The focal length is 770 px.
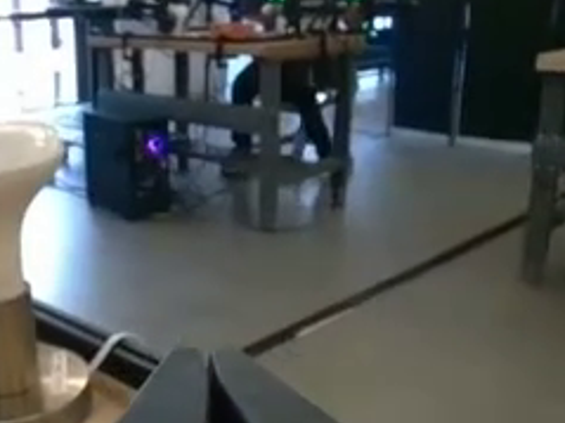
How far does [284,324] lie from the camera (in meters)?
2.62

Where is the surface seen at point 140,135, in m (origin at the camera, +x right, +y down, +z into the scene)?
(-0.675, -0.357, 3.623)

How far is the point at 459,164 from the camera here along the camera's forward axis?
4.93 metres

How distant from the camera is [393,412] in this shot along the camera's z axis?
211.8cm

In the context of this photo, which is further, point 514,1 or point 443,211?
point 514,1

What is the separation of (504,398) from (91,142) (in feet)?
7.78

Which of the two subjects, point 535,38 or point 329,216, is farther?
point 535,38

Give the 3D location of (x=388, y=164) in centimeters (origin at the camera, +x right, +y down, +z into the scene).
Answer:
(62.0, -27.9, 489.0)

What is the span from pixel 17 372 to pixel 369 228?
330.4 cm

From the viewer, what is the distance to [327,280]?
3.03 meters

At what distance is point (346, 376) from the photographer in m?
2.29

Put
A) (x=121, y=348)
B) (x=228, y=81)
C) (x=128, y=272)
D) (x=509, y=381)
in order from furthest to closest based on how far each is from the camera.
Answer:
(x=228, y=81), (x=128, y=272), (x=509, y=381), (x=121, y=348)

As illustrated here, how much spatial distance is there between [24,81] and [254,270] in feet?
8.51

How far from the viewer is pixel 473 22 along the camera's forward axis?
4.82 m

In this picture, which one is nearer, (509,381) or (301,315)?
(509,381)

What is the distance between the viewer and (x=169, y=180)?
381.0 cm

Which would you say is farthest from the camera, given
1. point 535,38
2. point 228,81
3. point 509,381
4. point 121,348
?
point 535,38

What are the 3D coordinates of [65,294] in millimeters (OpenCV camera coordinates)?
(-811, 308, 2786)

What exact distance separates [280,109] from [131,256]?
92.2 centimetres

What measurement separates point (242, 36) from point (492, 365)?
1.78 m

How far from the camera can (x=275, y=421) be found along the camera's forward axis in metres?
0.08

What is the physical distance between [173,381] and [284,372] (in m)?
2.26

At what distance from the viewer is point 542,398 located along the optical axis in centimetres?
224.4
